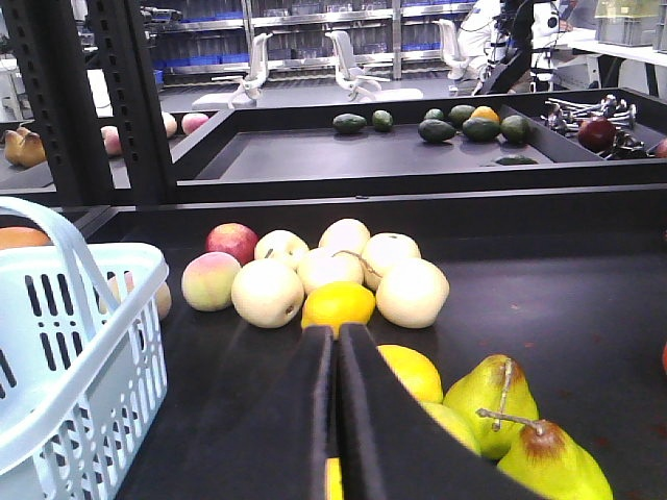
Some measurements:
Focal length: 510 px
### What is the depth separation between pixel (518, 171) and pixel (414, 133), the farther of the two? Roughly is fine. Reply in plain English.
Just about 23 in.

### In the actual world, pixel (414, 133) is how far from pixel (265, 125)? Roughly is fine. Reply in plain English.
I'd say 18 in.

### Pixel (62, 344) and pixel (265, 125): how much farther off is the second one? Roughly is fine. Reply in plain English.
Close to 42 in.

